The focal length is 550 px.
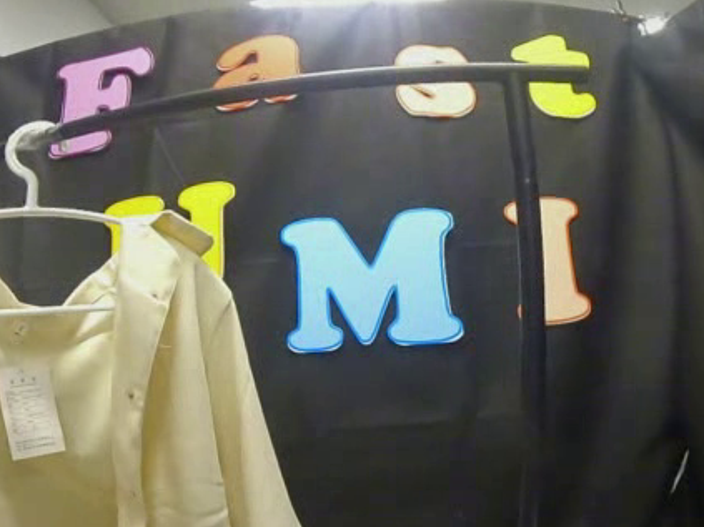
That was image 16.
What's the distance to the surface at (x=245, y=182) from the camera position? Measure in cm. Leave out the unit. 107.2
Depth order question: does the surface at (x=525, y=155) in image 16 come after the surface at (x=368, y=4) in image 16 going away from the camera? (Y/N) N.
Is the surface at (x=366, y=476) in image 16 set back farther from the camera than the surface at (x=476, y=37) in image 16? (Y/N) N.
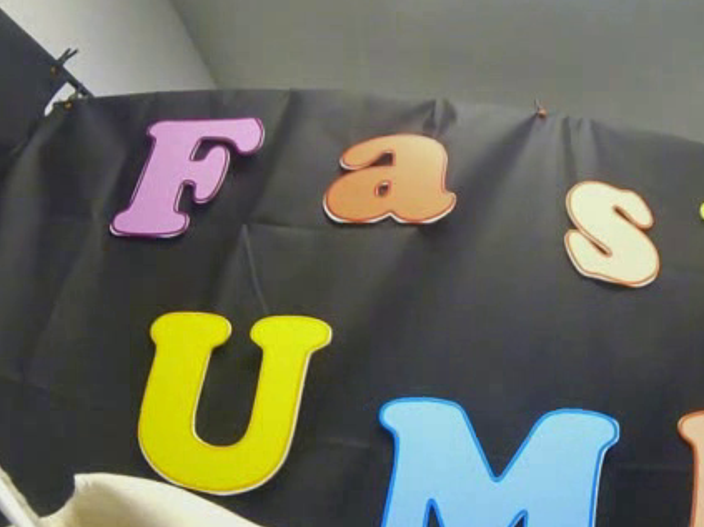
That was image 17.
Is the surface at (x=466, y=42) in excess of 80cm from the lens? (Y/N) Y.
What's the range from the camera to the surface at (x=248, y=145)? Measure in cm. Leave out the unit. 101.4
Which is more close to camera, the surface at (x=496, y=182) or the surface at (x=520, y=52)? surface at (x=496, y=182)
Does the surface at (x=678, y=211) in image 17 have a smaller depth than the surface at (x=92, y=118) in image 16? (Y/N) N.
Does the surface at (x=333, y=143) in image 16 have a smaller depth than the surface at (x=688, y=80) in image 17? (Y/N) Y.
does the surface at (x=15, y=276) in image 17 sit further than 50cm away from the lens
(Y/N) Y.
